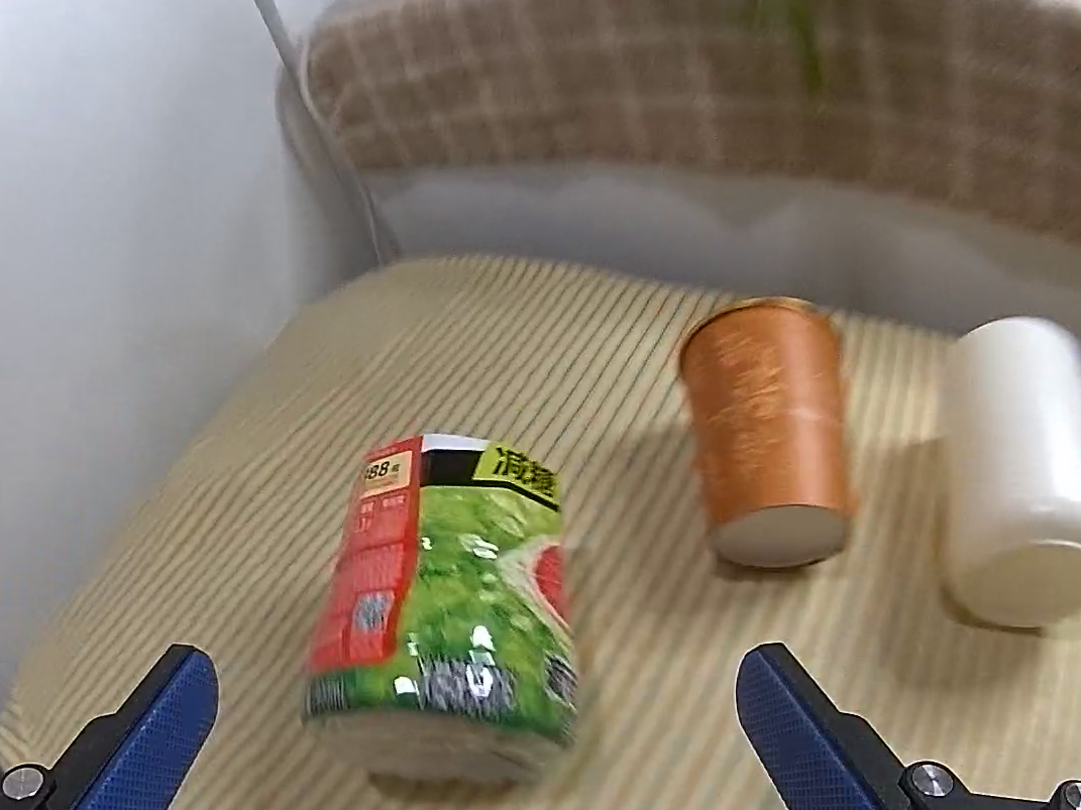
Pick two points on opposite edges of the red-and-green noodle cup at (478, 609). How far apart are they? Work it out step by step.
Physical size ≈ 6.9 cm
Edge pixels: (323, 603), (565, 613)
Size in the image = √((565 − 323)² + (613 − 603)²) = 242 px
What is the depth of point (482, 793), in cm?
19.0
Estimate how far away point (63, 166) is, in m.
0.301
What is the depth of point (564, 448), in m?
0.282
